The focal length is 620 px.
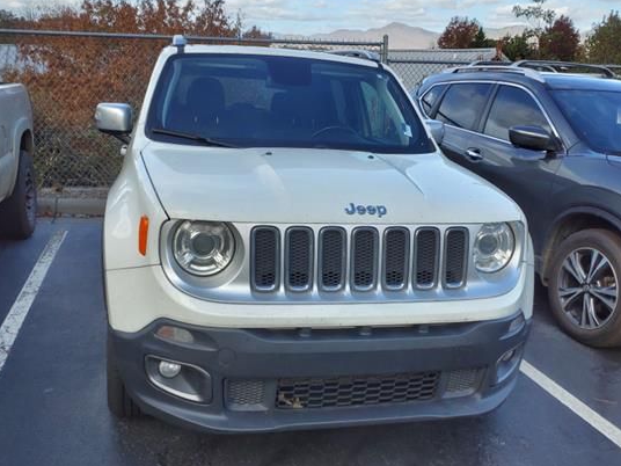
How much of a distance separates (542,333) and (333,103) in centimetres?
225

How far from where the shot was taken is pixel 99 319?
4.41 metres

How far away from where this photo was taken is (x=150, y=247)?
7.89 feet

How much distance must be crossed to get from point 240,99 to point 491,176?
2531mm

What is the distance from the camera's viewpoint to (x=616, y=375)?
3.93m

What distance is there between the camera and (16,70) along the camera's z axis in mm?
8374

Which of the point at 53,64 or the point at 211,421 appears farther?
the point at 53,64

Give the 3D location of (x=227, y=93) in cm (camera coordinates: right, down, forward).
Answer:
(-50, -84, 375)

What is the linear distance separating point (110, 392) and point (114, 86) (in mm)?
6291

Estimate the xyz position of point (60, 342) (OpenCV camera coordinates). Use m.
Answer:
(-1.62, 0.71, 4.05)

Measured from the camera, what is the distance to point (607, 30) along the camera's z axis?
28206 millimetres

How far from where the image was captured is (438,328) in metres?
2.56

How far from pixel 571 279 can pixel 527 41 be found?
3071 centimetres

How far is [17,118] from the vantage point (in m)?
5.76

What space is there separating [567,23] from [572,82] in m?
30.3

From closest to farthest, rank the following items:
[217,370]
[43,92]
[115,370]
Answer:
[217,370]
[115,370]
[43,92]

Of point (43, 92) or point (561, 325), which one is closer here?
point (561, 325)

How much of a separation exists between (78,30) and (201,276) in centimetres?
816

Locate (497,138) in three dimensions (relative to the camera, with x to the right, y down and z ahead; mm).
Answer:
(1615, -815, 5369)

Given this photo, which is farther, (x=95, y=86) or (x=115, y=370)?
(x=95, y=86)

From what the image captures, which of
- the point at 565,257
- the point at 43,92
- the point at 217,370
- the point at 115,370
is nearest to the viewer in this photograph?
the point at 217,370

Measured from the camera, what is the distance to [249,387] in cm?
244

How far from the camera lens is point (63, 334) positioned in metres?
4.17
